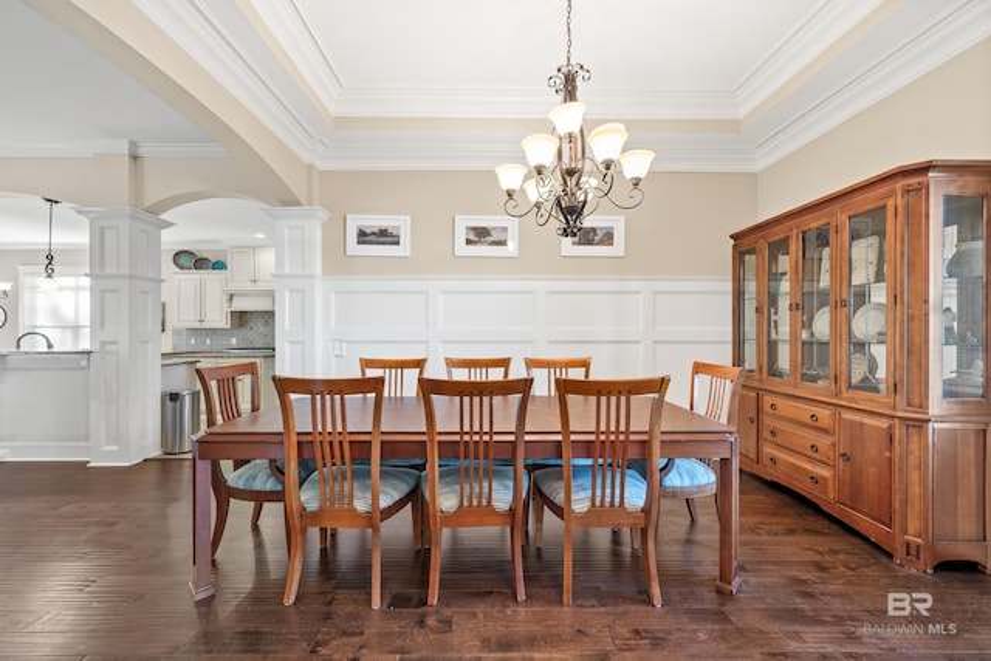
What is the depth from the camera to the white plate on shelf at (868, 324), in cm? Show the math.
Edge pixels: (870, 302), (870, 342)
Physical size across the view ≈ 21.0 cm
Size in pixels = 342 − 302 = 40 px
Focal length ≈ 470 px
Distance from the camera = focal length × physical size ÷ size in pixels = 470 × 21.0 ÷ 40 = 246.8 cm
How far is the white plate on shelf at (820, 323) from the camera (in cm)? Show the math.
Edge pixels: (824, 306), (823, 341)
Physical size across the view ≈ 21.3 cm
Size in pixels = √((824 − 823)² + (341 − 306)²) = 35 px
Distance from the camera = focal length × physical size ÷ size in pixels = 470 × 21.3 ÷ 35 = 286.0 cm
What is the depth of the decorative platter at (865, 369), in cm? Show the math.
Edge pixels: (863, 352), (863, 384)
Physical size across the view ≈ 17.2 cm
Size in pixels = 384 − 352 = 32 px
Distance from the camera = focal length × physical size ÷ size in pixels = 470 × 17.2 ÷ 32 = 252.6 cm
